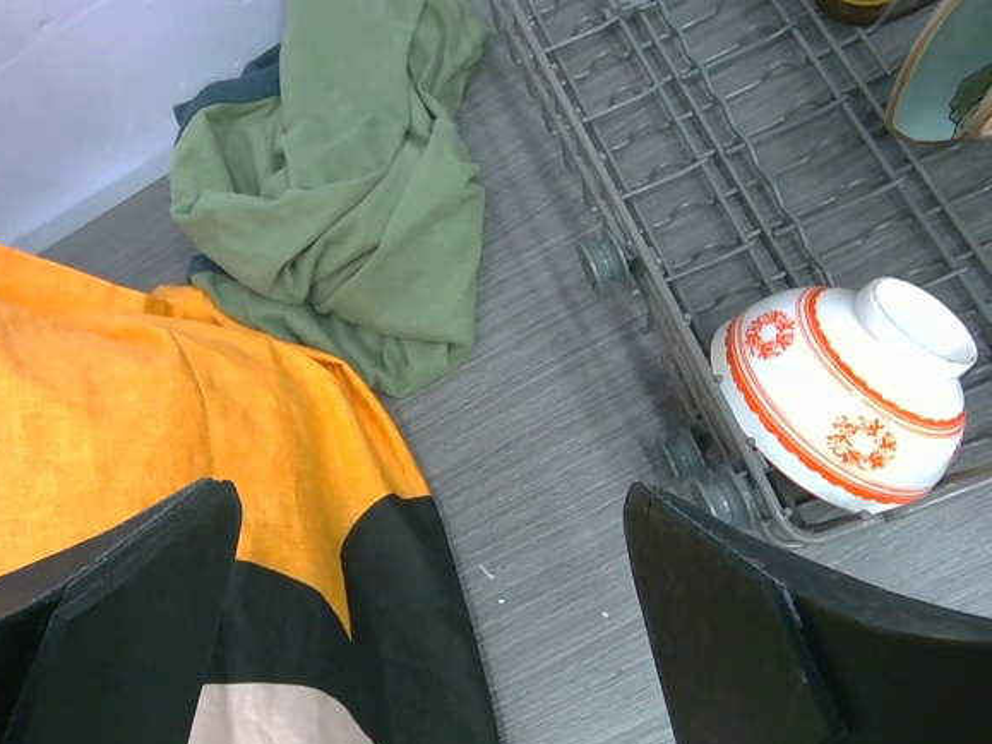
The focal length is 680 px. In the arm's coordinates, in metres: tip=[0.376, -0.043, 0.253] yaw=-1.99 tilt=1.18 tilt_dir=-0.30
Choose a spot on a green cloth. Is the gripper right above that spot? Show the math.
Green cloth: at (331, 198)
Where the gripper would land: (553, 566)
Offset right in the picture ≈ -0.101 m
Offset up in the picture ≈ 0.195 m
Picture right, in the arm's axes = (cos(yaw), sin(yaw)) = (cos(-1.99), sin(-1.99)) = (-0.407, -0.913)
Picture up, in the arm's axes = (-sin(yaw), cos(yaw)) = (0.913, -0.407)
Move = offset right · picture right + offset up · picture up = -0.101 · (-0.407, -0.913) + 0.195 · (0.913, -0.407) = (0.219, 0.013) m
Target = tip + move = (0.376, -0.043) + (0.219, 0.013) = (0.595, -0.030) m
Length of the move = √(0.219² + 0.013²) = 0.219 m
Lined up (within 0.02 m)? 0.219 ≥ 0.02, so no
